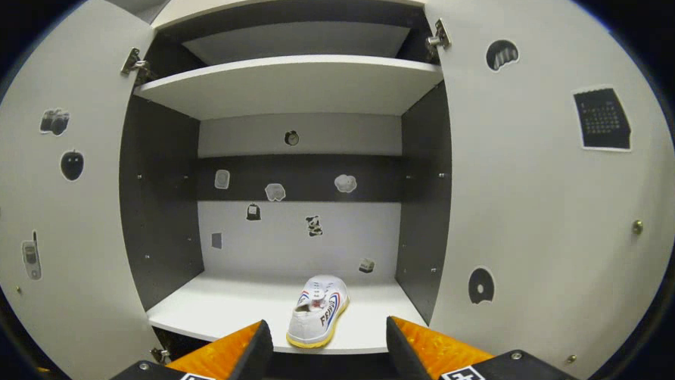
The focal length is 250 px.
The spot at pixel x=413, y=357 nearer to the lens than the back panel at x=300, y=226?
yep
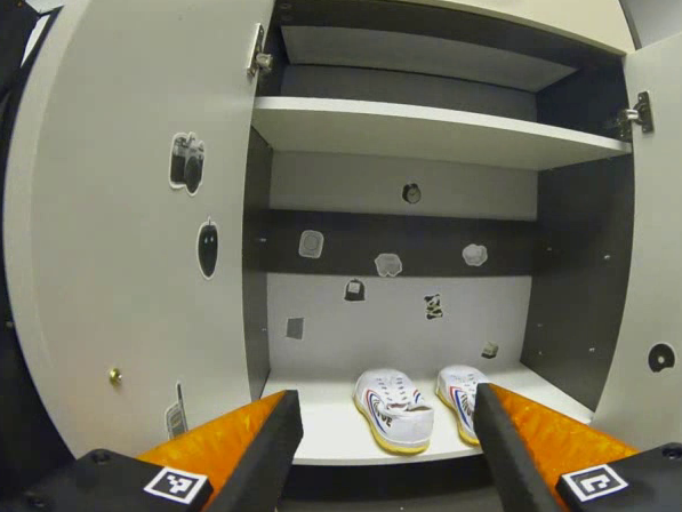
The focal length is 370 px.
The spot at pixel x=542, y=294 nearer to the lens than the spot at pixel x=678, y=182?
nope
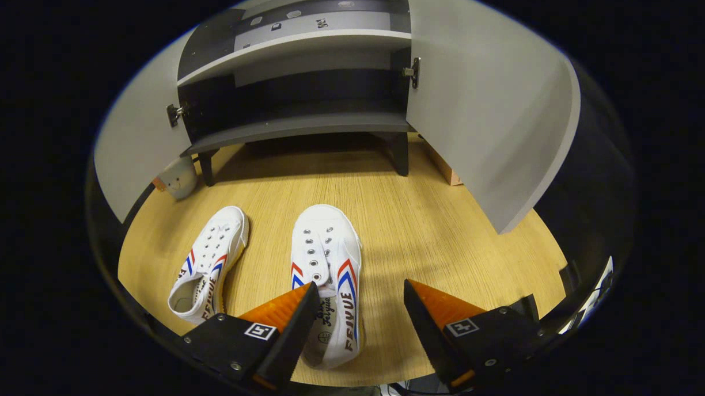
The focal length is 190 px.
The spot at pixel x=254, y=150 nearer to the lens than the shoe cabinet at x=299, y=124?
nope
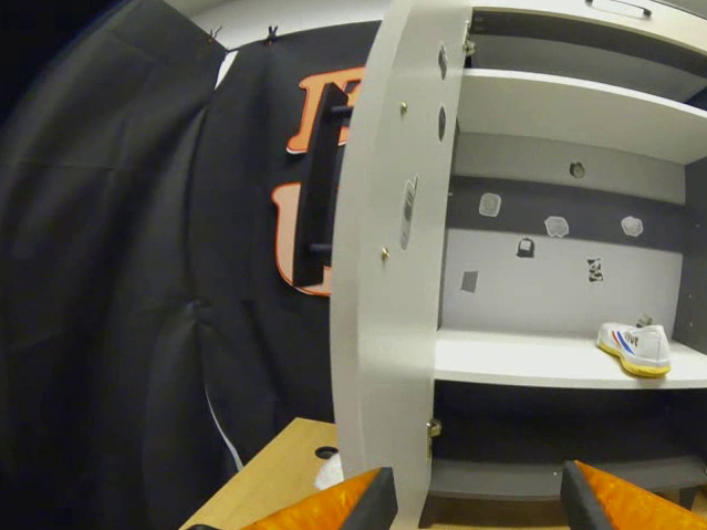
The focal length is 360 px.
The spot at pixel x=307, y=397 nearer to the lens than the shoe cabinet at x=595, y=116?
nope
